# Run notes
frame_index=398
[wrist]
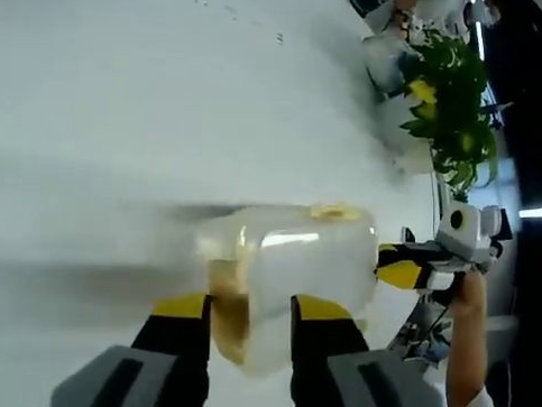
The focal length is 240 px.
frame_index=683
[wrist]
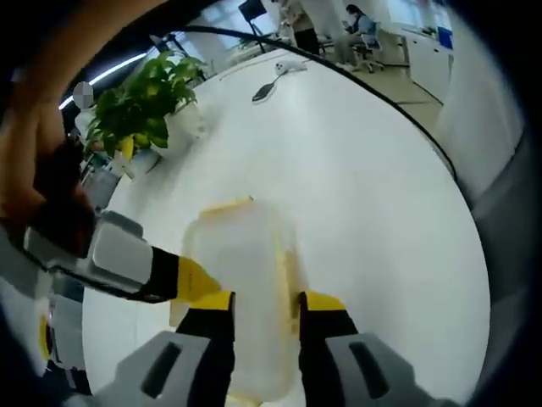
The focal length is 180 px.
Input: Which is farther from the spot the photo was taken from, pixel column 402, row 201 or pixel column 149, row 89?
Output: pixel column 149, row 89
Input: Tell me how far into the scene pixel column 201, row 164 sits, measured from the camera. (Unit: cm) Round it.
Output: 38
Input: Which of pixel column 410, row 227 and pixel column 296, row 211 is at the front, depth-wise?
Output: pixel column 410, row 227
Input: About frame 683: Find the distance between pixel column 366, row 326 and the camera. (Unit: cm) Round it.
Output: 13
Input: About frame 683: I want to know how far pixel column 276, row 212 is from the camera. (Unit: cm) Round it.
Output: 24
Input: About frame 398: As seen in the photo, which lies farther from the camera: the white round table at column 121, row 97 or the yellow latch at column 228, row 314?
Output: white round table
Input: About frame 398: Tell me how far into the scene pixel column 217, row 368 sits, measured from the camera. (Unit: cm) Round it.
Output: 17
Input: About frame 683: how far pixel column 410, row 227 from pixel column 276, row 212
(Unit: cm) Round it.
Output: 17
